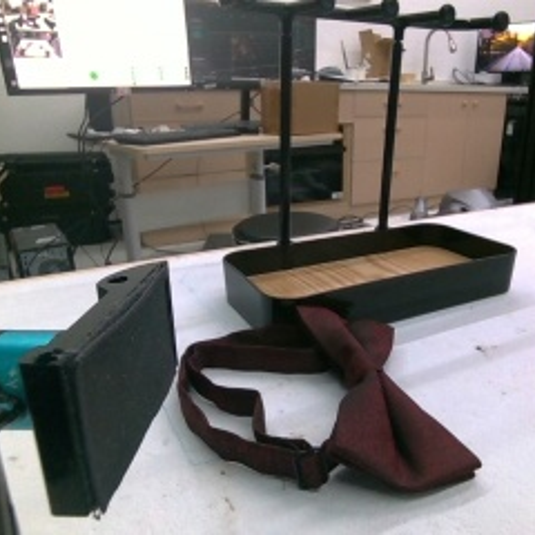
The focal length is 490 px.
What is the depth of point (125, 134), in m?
1.531
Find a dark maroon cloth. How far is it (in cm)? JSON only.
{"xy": [388, 440], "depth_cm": 18.2}
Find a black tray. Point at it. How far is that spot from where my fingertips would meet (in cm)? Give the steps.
Where the fingertips would meet: pixel (353, 299), depth ~ 11.4 cm
Black tray: pixel (395, 295), depth ~ 30.0 cm
Forward = object depth - fingertip depth = 30.0 - 11.4 = 18.6 cm
Right of the fingertips ~ 4.2 cm
Down from the fingertips ~ 1.0 cm
Distance = sqrt(forward**2 + right**2 + down**2) = sqrt(18.6**2 + 4.2**2 + 1.0**2) = 19.1 cm
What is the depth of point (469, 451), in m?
0.182
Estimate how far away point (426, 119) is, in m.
3.092
